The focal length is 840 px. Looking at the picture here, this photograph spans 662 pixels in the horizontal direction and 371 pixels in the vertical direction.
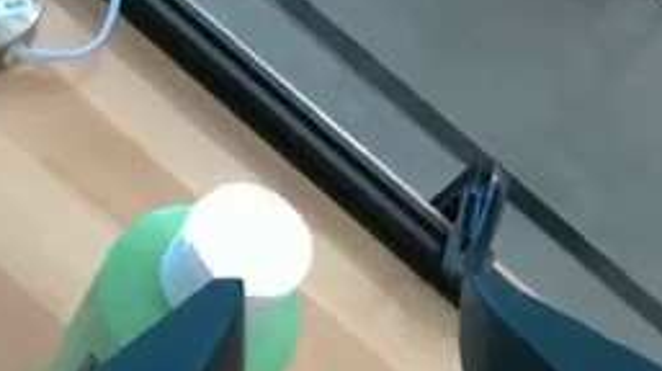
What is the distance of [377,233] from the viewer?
40.8cm

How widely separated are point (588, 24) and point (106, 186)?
84.85 inches

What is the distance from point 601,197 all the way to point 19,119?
173.8cm

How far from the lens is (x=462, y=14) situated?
2.08 meters

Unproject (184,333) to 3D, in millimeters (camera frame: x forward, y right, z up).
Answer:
(86, -15, -15)

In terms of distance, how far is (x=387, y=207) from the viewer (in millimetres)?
404

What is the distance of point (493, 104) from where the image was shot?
6.372ft

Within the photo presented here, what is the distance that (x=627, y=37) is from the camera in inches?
93.10

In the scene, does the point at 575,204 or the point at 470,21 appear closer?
the point at 575,204

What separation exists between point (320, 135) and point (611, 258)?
1.54 m

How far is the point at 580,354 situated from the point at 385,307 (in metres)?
0.31

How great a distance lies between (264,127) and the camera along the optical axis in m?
0.41

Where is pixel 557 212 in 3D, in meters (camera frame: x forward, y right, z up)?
(1.830, 0.484, -0.057)

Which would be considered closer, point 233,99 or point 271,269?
point 271,269

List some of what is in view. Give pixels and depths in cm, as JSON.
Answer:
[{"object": "green bottle", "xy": [135, 292], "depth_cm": 18.3}]

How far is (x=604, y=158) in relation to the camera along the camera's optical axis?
201.1 cm

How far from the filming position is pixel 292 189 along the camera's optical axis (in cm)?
40.2

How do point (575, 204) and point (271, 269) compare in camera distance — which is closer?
point (271, 269)
